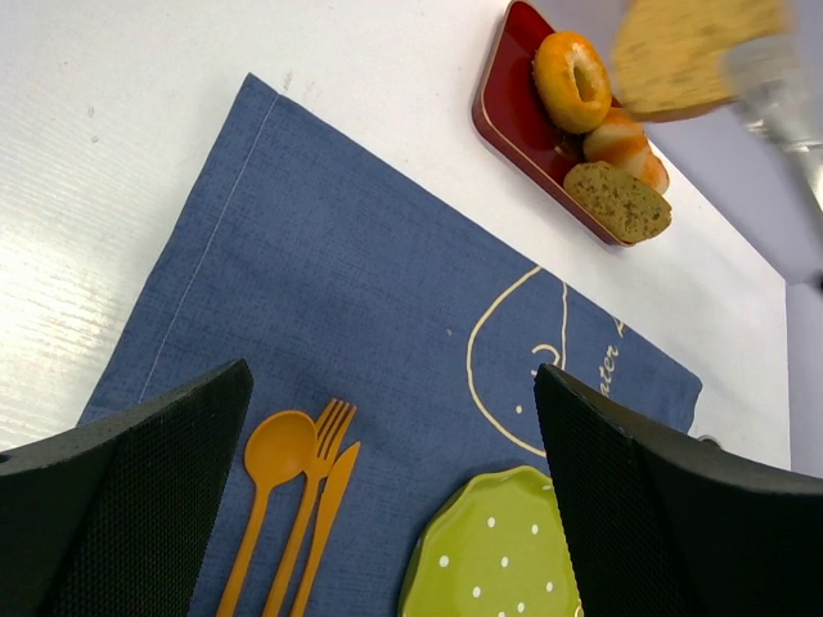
For the fingertips to be even with the green plate near column 490, row 558, the arm must advance 12 mm.
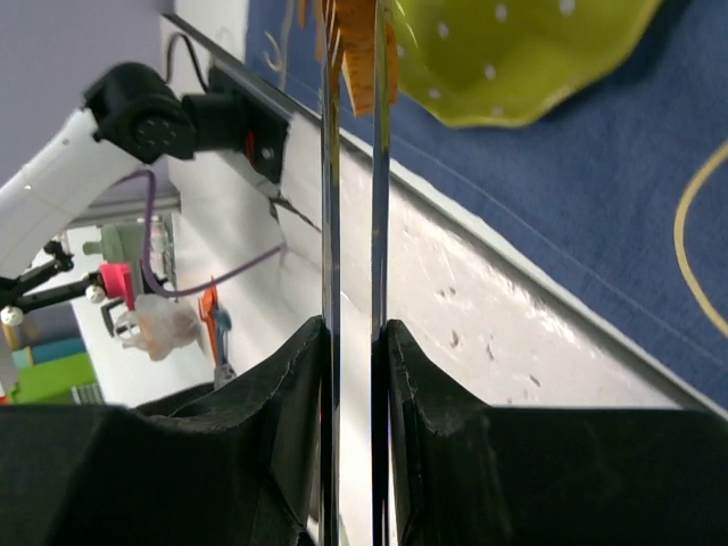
For the fingertips to be even with the green plate near column 481, row 61, the arm must advance 169 mm.
